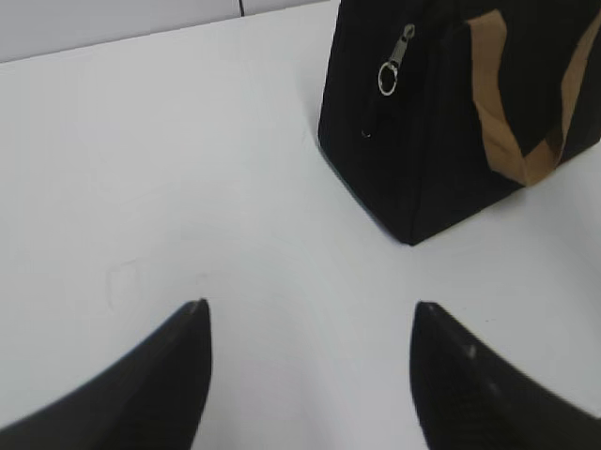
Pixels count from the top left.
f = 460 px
[request] At what distance from the camera does the surface at (296, 401) appear?
[reply] Around 33.8 cm.
[request] Tell me how far into the scene the surface at (526, 72) sits, measured from the camera.
[reply] I'd estimate 28.9 cm.
[request] the bag @ (441, 123) or the surface at (416, 219) nearer to camera
[reply] The bag @ (441, 123) is in front.
[request] At what distance from the camera does the surface at (271, 322) appear?
[reply] 37.4 cm.
